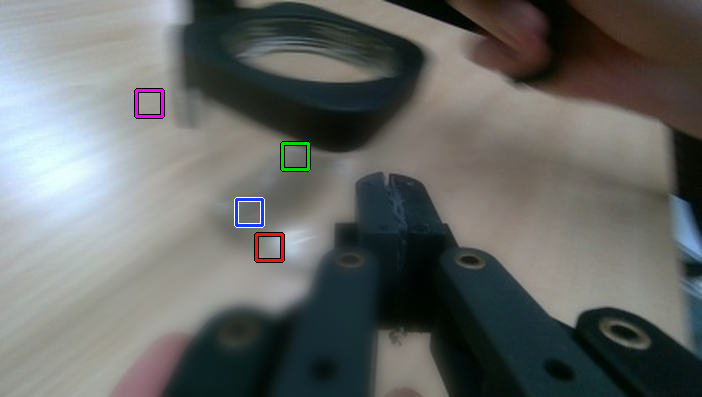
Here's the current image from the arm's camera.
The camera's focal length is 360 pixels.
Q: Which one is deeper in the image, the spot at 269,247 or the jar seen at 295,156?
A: jar seen at 295,156
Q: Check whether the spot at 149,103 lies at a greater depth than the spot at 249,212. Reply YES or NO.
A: YES
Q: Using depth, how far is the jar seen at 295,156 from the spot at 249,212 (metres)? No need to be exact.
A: 0.05
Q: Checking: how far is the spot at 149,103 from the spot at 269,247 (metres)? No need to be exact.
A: 0.14
